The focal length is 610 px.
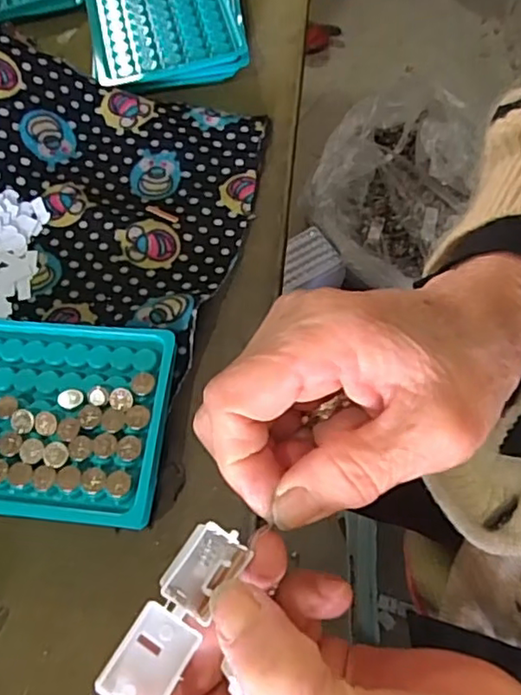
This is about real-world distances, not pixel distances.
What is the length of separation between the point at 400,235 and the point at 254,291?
719mm

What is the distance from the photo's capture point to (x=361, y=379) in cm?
18.5

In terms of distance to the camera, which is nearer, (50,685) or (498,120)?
(50,685)

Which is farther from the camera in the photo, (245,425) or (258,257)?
(258,257)

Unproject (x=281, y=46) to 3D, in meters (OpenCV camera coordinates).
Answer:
(0.014, -0.207, 0.419)

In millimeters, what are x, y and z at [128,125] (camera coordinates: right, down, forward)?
(-82, -138, 372)

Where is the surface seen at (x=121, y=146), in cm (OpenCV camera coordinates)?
(-8.5, -12.3, 36.8)

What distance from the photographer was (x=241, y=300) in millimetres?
334

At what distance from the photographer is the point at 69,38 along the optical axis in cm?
43.4

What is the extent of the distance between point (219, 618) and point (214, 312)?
18.2 centimetres

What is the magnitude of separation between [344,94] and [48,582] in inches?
54.60

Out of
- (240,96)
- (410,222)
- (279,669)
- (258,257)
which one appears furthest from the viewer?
(410,222)

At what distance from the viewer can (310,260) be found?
3.306 ft

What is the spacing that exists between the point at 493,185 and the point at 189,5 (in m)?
0.261

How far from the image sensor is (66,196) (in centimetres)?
35.2

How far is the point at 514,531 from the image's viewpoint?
0.284 metres

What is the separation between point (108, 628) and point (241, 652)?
12.1cm

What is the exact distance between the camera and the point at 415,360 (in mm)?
183

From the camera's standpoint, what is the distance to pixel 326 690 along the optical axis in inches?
6.16

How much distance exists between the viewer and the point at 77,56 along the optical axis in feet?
1.417

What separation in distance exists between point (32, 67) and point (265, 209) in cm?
16.4

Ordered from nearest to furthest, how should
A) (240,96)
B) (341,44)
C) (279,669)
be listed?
(279,669), (240,96), (341,44)

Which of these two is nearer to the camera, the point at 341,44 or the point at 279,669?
the point at 279,669
